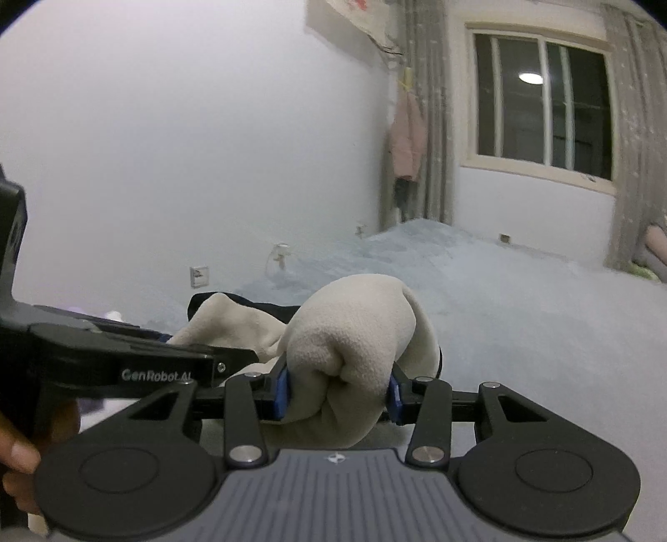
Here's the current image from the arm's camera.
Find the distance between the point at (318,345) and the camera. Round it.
0.12 m, roughly.
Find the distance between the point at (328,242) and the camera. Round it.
2.10 m, roughly.
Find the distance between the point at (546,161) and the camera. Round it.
1.98 m, roughly.
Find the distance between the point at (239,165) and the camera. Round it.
1.35 m, roughly.
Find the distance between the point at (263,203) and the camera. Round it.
1.54 m, roughly.
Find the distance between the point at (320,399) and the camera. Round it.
0.12 m, roughly.
